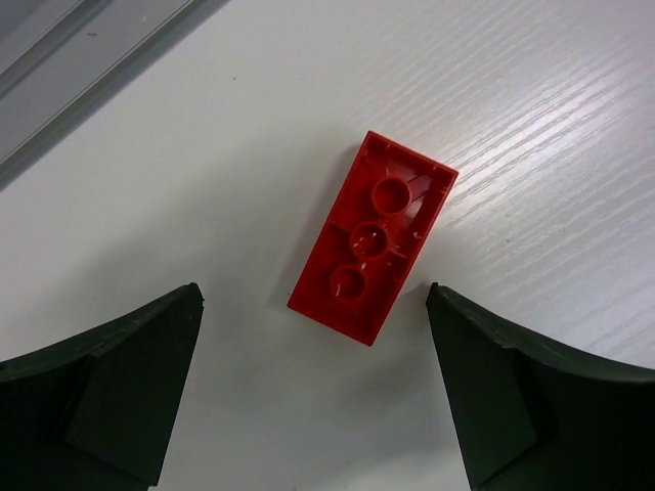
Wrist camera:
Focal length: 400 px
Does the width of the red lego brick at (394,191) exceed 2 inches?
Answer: no
